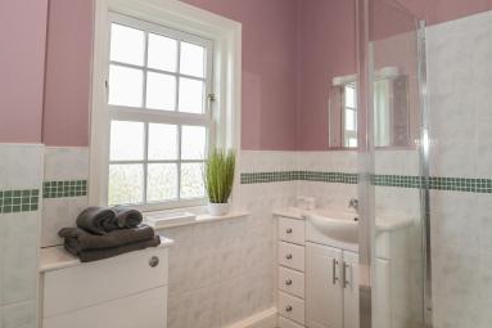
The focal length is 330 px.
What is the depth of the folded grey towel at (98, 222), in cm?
135.4
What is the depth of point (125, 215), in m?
1.404
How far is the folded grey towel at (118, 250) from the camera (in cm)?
130.5
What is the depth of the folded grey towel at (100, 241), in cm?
131.7
